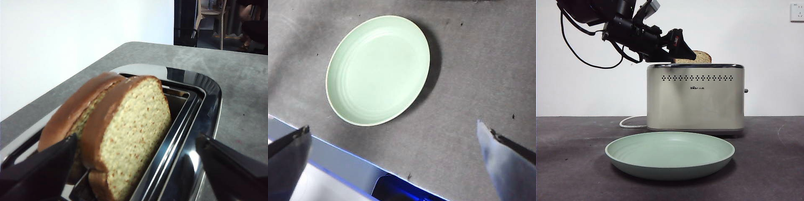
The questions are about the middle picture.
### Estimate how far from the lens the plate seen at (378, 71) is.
About 420 millimeters.

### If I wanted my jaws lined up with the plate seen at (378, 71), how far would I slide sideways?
32 millimeters to the left, approximately.

